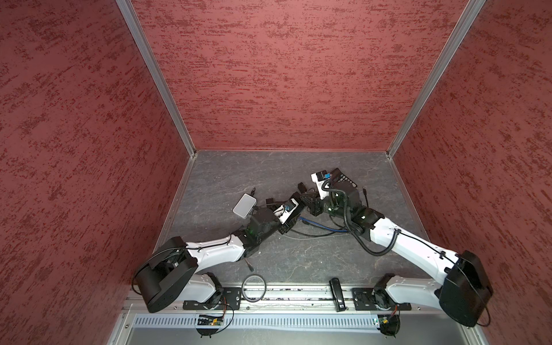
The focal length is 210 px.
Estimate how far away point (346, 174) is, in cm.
113.5
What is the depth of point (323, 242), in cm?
89.6
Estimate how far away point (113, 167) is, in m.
0.689
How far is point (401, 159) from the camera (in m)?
1.191
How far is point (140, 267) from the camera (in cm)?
45.0
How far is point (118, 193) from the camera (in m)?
0.710
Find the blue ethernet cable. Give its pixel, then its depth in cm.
(313, 223), 94.7 cm
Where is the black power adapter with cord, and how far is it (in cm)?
(258, 208), 98.5 cm
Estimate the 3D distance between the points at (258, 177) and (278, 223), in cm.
43.3
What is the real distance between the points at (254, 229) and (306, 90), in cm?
67.4
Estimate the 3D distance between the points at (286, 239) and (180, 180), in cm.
68.1
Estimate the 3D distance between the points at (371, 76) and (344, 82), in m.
0.115
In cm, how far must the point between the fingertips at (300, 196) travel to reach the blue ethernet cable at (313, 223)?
22.7
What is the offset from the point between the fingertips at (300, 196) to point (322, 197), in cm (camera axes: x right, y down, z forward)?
6.4, -1.1, -9.4
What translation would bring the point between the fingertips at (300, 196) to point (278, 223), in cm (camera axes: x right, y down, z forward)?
-8.2, 8.5, -6.0
